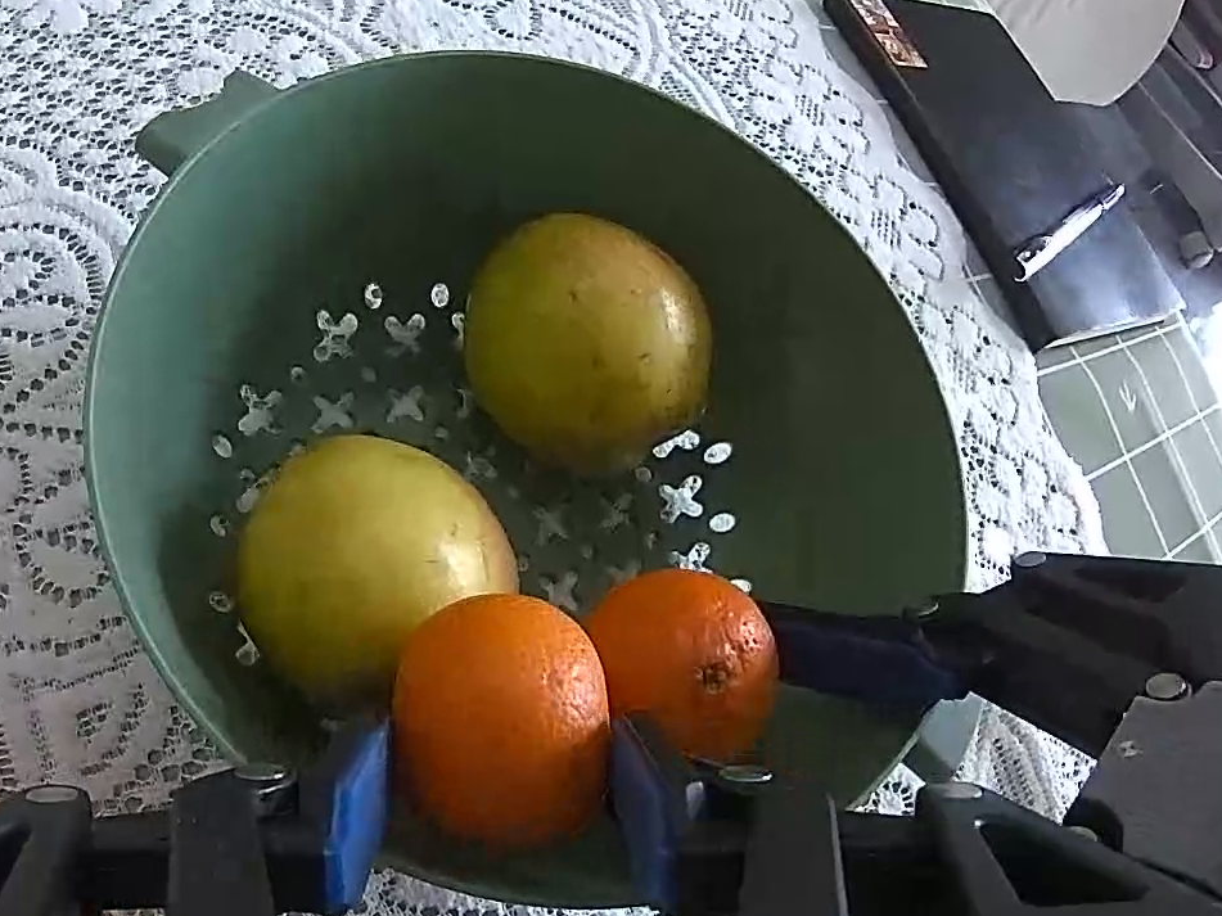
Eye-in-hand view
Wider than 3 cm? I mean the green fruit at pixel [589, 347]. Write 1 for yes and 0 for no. 1
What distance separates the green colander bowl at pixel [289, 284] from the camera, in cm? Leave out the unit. 24.1
